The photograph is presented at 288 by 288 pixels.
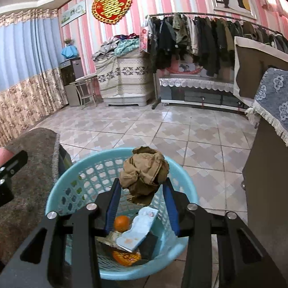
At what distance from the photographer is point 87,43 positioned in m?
1.963

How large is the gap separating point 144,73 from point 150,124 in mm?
787

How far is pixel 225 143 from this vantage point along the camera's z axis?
3.435ft

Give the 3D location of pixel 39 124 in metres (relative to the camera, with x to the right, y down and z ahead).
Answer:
(-2.025, -0.384, 2.067)

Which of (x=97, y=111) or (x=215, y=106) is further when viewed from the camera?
(x=97, y=111)

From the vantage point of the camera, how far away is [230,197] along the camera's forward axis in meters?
0.636

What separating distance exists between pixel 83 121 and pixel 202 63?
1749mm

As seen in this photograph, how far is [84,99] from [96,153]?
8.547 feet

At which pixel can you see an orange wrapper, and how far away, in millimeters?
(126, 258), 240 millimeters

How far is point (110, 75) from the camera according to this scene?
5.793ft

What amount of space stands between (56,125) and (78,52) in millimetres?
1627

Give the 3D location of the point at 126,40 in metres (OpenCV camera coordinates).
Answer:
(-0.235, -1.450, 1.503)

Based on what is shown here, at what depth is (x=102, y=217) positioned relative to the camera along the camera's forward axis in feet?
0.221

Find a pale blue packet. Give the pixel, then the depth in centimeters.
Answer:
(140,230), 29.1 centimeters

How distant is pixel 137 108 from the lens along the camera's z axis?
6.182 feet

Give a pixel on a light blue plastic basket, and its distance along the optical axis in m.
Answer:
[56,195], 0.200 m

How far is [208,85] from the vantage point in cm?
147.8

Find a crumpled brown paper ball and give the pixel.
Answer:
(144,173)

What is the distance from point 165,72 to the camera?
1.823 meters

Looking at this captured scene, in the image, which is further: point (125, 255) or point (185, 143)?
point (185, 143)

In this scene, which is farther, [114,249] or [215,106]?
[215,106]
